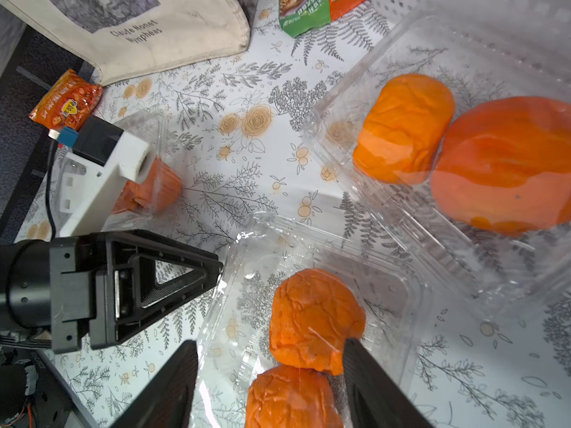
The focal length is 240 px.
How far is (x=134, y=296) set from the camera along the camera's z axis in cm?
15.9

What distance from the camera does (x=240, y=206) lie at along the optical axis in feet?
0.88

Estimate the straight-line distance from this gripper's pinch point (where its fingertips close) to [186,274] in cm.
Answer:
12.0

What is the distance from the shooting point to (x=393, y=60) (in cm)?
25.1

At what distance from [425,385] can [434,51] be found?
10.48 inches

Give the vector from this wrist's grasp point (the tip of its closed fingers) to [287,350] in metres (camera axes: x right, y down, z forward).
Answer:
(0.008, 0.031, 0.059)

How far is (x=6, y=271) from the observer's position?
0.14 m

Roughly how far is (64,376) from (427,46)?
554 mm

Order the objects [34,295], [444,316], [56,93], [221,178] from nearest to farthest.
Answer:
[34,295]
[444,316]
[221,178]
[56,93]

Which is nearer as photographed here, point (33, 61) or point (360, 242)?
point (360, 242)

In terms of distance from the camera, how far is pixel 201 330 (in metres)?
0.24

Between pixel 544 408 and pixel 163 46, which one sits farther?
pixel 163 46

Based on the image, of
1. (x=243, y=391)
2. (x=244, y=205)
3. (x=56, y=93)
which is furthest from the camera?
(x=56, y=93)

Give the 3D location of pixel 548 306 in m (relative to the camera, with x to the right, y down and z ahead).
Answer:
(0.168, 0.056, 0.167)

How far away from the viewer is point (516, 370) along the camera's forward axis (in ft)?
0.54

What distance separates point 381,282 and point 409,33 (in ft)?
0.76

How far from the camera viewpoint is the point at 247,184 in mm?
273

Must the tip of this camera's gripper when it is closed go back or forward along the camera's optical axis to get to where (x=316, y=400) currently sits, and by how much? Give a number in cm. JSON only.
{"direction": "forward", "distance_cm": 5.2}

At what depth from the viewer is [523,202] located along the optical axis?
0.477 feet

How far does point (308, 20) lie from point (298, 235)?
0.25 meters

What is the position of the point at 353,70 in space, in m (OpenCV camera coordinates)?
(0.071, -0.143, 0.264)

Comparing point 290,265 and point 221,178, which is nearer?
point 290,265

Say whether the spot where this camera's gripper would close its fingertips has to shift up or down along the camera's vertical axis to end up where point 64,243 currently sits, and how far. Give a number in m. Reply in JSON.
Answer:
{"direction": "up", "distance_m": 0.034}

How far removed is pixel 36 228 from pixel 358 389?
591 mm

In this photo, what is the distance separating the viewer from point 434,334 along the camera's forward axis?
0.598ft

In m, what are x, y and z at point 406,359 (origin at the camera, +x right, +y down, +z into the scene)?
(0.088, 0.100, 0.183)

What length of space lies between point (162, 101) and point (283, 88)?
0.21m
